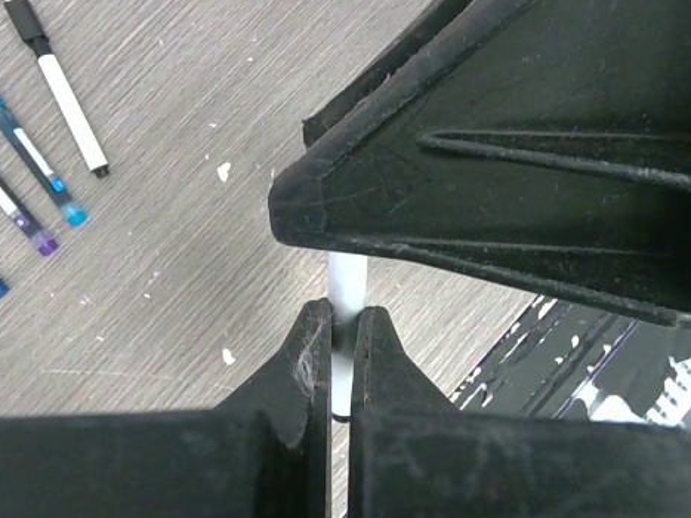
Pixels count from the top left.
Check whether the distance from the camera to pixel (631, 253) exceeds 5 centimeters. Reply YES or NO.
YES.
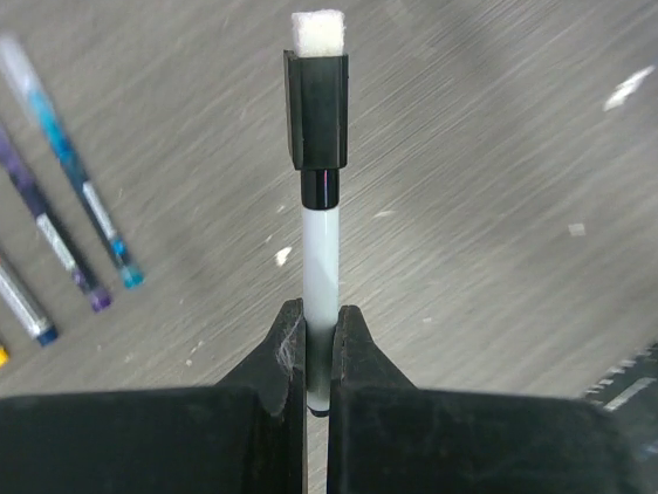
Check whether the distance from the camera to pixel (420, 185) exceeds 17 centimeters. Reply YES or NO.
YES.
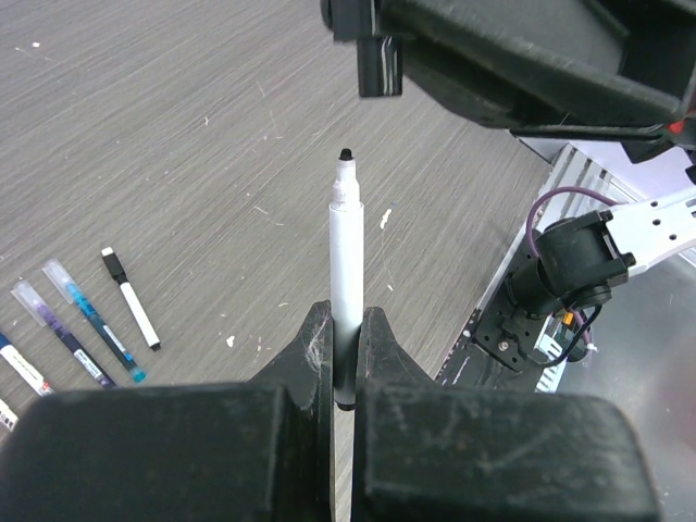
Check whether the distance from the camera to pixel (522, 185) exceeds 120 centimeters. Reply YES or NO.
NO.
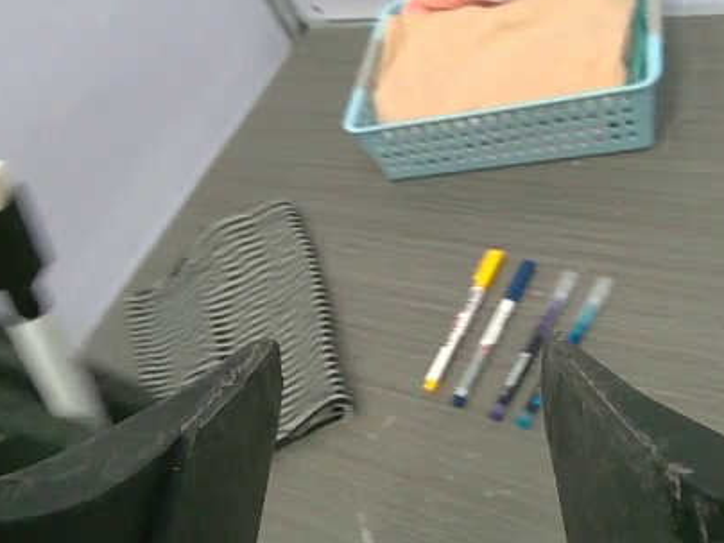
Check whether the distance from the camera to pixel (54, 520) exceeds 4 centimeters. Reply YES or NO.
YES.
